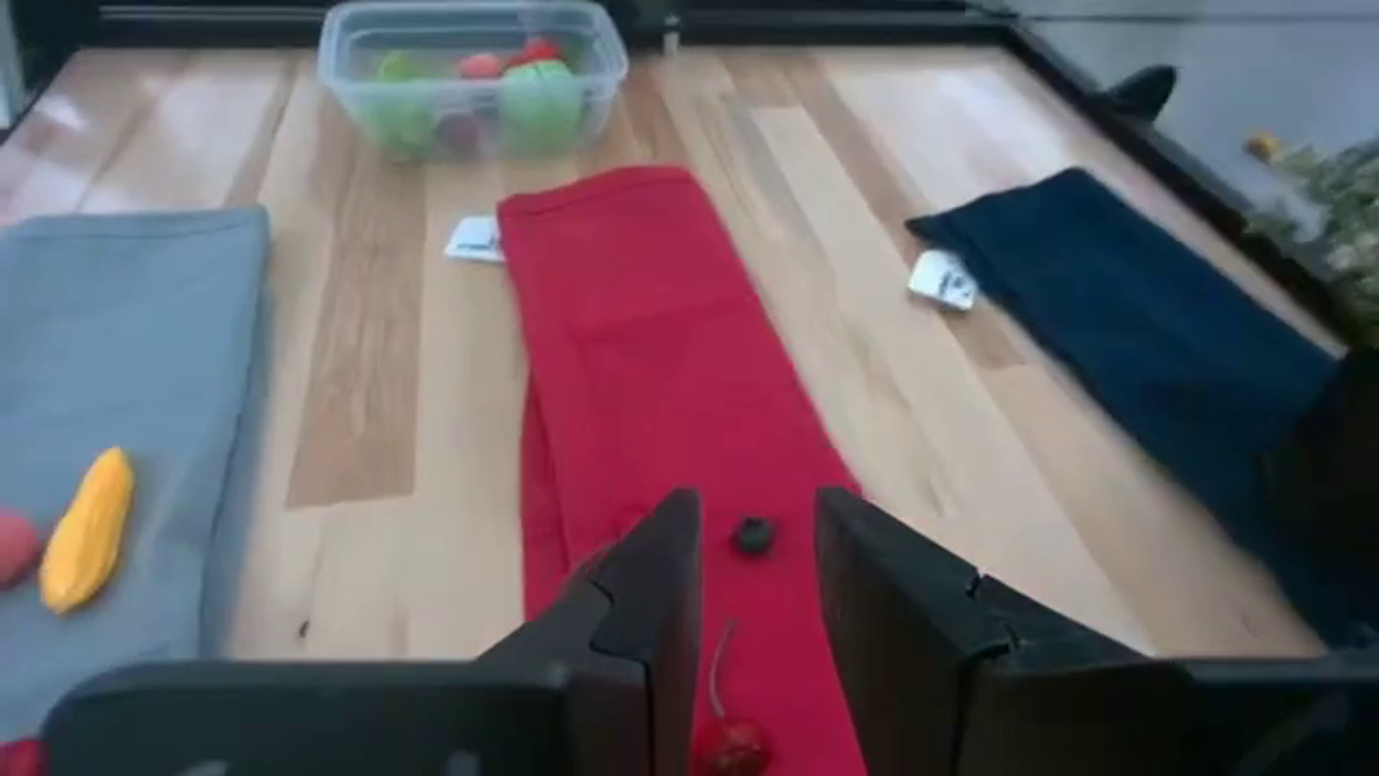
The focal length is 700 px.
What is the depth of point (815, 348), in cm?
34.5
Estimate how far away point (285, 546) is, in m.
0.25
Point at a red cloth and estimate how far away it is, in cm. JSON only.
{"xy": [645, 343], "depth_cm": 32.3}
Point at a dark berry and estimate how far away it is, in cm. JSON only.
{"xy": [753, 535], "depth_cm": 25.8}
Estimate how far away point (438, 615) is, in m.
0.24
